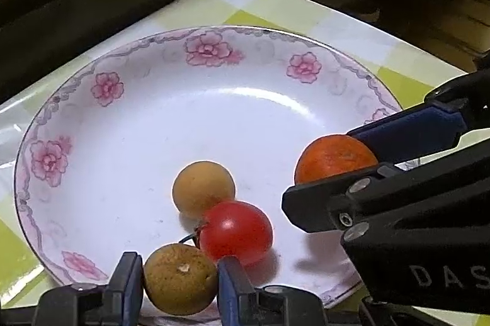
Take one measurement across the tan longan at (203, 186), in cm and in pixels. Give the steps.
Real span ≈ 2.7 cm
Endpoints: (175, 206), (227, 170)
Span in pixels = sqrt((227 - 175)^2 + (206 - 170)^2) = 63 px
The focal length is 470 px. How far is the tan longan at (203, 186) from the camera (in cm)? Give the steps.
Distance = focal length * real span / span in pixels = 470 * 2.7 / 63 = 20.1 cm
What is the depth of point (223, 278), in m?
0.132
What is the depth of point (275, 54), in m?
0.253
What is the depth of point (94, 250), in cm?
19.3
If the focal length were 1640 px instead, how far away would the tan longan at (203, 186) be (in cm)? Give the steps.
Distance = focal length * real span / span in pixels = 1640 * 2.7 / 63 = 70.3 cm
